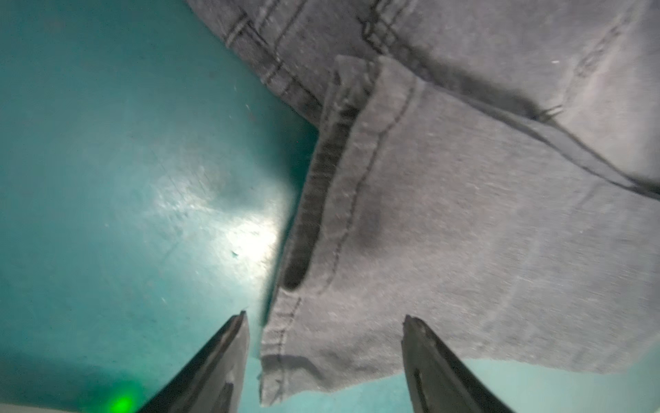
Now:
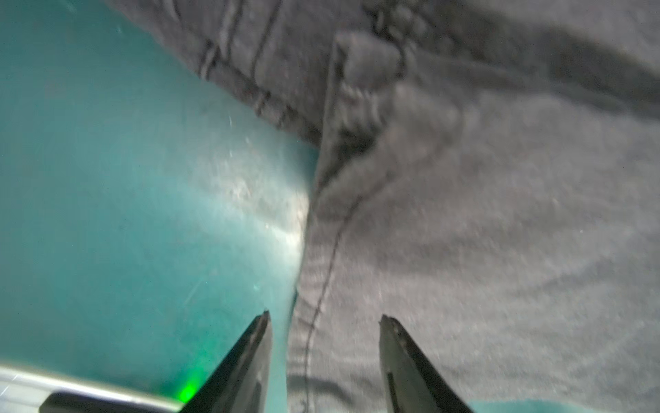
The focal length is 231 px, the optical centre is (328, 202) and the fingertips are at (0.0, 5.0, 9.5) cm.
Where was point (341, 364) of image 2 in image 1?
[312, 342]
